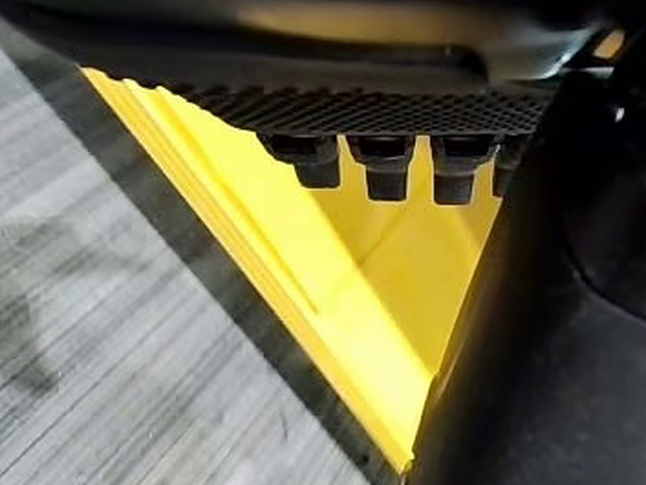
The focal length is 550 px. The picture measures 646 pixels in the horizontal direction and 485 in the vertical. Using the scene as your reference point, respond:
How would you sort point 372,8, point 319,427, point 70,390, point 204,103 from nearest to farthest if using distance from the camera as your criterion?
point 372,8 < point 204,103 < point 70,390 < point 319,427

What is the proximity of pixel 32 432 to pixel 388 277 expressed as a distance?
1.224 feet

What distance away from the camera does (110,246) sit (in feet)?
2.155

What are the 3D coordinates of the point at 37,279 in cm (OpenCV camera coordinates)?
(-27.2, 3.5, 61.4)

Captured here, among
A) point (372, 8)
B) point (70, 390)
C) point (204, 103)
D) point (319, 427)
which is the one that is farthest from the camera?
point (319, 427)

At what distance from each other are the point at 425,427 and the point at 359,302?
20.61 inches

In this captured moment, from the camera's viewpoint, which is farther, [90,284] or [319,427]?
[319,427]

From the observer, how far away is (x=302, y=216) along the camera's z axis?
0.564 meters

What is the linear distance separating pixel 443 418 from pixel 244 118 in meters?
0.059

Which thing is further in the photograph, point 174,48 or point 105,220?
point 105,220

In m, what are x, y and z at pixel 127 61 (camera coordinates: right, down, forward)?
(-0.021, -0.020, 0.067)

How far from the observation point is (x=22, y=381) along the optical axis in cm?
59.9

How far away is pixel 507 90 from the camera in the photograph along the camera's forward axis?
7.6 cm

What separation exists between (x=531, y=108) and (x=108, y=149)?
0.641 metres

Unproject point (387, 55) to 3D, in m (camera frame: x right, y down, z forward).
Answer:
(0.007, -0.021, 0.061)

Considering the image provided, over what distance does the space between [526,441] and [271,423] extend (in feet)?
2.396

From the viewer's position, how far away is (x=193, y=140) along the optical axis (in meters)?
0.505

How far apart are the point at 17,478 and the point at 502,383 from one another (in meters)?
0.638

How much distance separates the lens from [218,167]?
1.690 feet

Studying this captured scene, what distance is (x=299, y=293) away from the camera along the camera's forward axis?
557 mm

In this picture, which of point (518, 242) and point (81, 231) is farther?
point (81, 231)

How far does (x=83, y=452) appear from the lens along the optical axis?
621 millimetres

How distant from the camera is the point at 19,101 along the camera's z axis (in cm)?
61.8
